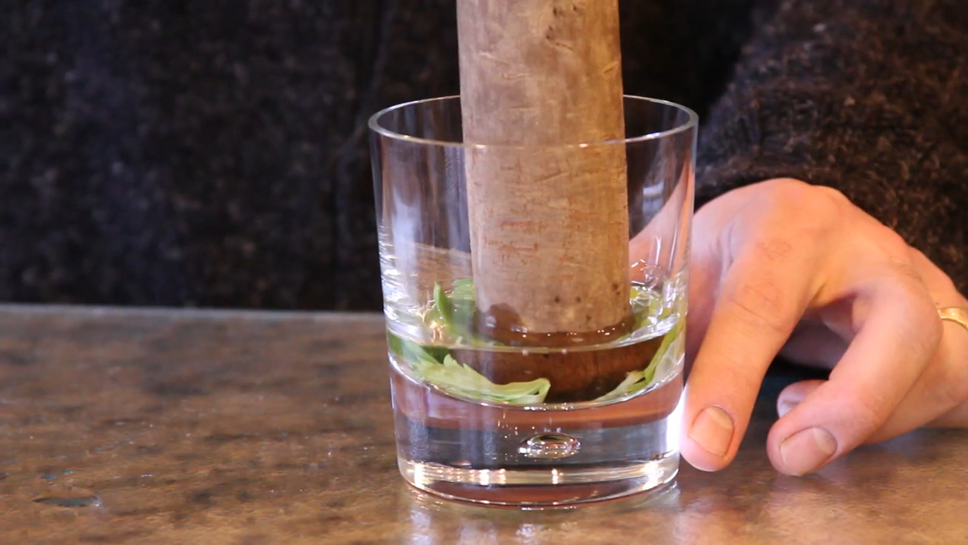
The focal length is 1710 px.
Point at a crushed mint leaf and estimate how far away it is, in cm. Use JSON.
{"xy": [480, 383], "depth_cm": 43.2}
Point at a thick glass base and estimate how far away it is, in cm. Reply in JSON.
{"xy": [536, 448], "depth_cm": 44.0}
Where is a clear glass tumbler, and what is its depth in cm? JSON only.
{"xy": [529, 384], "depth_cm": 42.8}
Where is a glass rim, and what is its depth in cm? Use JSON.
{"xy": [584, 144], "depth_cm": 41.3}
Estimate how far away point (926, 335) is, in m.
0.478
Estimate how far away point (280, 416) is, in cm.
51.7
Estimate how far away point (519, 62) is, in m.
0.413
